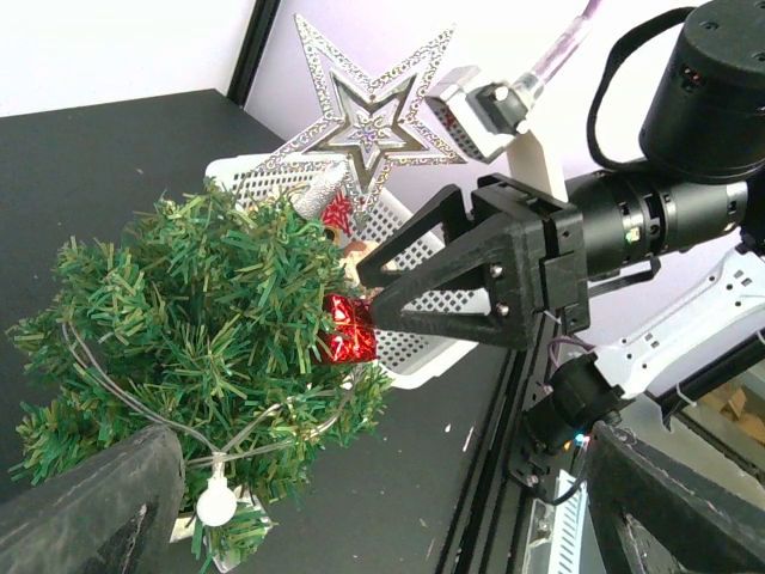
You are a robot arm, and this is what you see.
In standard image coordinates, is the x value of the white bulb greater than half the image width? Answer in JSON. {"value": "no"}
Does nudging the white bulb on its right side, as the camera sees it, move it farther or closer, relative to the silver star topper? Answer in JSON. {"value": "farther"}
